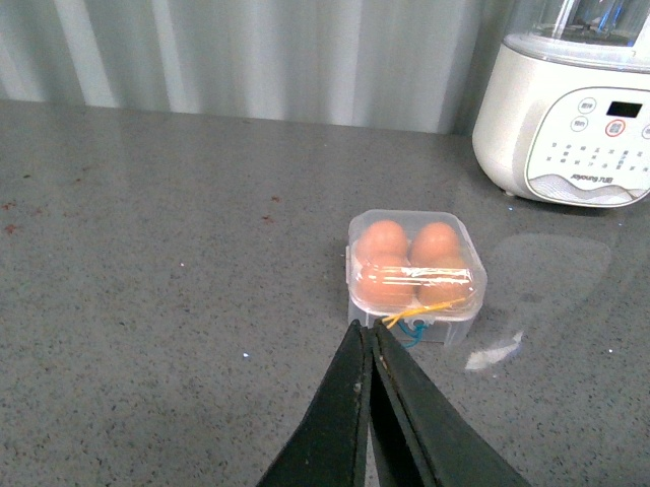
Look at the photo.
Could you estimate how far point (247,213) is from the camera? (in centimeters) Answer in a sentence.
From the lens, point (247,213) is about 45.7 cm away.

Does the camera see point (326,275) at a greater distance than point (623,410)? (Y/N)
Y

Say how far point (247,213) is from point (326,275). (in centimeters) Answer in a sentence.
The direct distance between point (247,213) and point (326,275) works out to 13.7 cm.

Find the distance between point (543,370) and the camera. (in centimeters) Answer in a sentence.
Seen from the camera, point (543,370) lies at a depth of 30.1 cm.

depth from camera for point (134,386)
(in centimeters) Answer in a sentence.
The distance from the camera to point (134,386) is 26.8 cm.

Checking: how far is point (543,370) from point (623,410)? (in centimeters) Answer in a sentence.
A string stretched from point (543,370) to point (623,410) would measure 5.2 cm.

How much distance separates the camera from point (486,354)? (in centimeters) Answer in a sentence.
Point (486,354) has a depth from the camera of 31.1 cm.

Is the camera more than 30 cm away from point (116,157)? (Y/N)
Y

